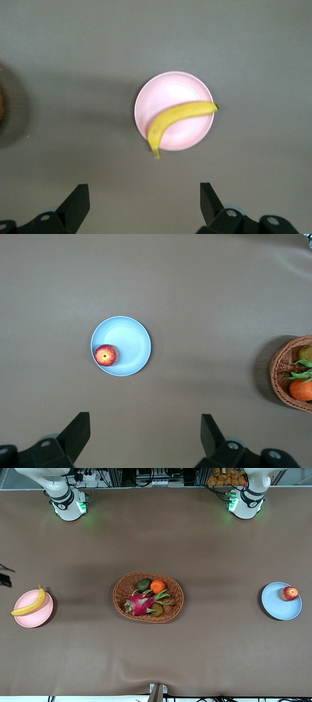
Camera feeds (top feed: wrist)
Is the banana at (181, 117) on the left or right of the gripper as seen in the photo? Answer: Right.
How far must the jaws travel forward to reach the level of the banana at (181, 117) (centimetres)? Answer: 28 cm.
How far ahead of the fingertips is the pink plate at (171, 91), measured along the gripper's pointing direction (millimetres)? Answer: 313 mm.
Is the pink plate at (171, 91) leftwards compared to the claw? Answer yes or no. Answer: No.
